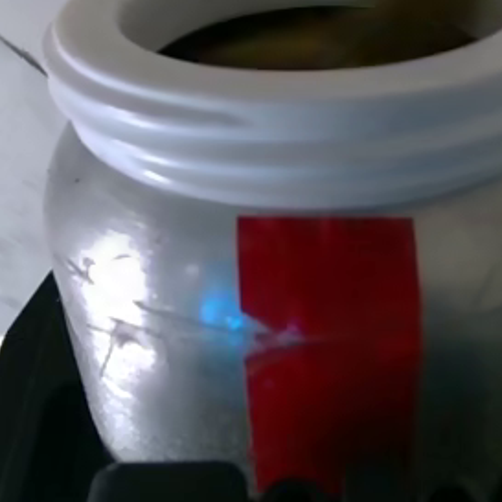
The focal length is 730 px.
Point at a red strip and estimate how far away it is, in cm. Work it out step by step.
Location: (333, 287)
Edges: (251, 354), (420, 354)
Size in the image = 420 - 251 = 169 px
Real size ≈ 1.5 cm
Depth = focal length * real size / size in the image = 730 * 1.5 / 169 = 6.5 cm
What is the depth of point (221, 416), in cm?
6.9
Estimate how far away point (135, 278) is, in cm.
6.8
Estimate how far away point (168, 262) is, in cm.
6.6
